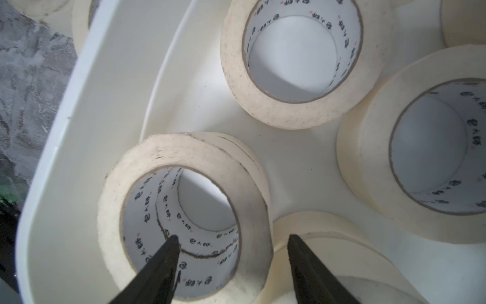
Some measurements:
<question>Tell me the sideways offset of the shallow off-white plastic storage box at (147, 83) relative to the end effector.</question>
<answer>From here, 6.9 centimeters to the left.</answer>
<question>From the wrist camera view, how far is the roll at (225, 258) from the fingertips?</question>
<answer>About 4.1 centimeters straight-line.</answer>
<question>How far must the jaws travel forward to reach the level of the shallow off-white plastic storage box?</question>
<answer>7.6 centimeters along the approach axis.</answer>
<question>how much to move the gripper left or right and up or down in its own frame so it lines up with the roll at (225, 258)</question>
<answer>You'd move 0.8 centimeters to the left and 3.6 centimeters down.</answer>
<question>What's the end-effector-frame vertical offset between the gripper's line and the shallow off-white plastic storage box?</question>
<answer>Target offset 7.1 centimeters up.</answer>
